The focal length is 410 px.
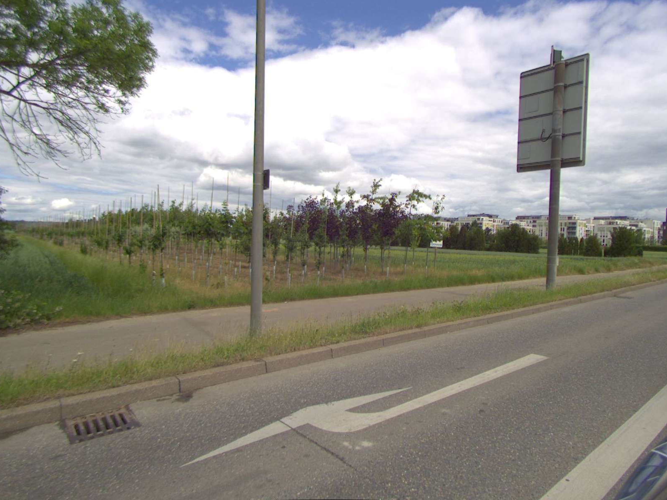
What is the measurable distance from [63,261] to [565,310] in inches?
1014

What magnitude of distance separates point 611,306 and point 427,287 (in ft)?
29.8

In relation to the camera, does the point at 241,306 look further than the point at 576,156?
No

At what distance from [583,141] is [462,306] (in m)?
8.43

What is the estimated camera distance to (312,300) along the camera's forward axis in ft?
45.9

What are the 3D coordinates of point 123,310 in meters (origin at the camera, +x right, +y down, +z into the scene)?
(-5.37, 1.49, 10.59)

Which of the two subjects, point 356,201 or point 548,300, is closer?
point 548,300

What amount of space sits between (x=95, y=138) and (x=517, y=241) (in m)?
73.8

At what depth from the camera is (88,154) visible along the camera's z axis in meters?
9.50

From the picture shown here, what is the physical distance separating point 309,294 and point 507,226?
222 ft

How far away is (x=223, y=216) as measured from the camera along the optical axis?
49.5 meters

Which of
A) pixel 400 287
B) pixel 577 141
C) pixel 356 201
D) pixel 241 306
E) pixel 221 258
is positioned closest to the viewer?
pixel 241 306

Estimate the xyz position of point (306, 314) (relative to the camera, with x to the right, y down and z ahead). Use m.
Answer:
(-0.73, 1.66, 11.11)

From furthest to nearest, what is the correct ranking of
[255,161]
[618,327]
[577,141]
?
[577,141] > [618,327] > [255,161]

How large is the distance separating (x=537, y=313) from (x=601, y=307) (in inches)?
92.6

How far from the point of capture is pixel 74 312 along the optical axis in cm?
982

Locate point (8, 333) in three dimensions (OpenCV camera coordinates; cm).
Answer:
(-617, 153, 785)

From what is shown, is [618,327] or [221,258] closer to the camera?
[618,327]

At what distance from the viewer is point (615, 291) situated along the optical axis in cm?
1315

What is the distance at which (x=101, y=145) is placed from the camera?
9.60 meters

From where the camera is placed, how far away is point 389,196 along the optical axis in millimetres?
24148

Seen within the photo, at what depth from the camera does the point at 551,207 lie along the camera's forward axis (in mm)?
13681

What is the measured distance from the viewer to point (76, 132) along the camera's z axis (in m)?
8.88
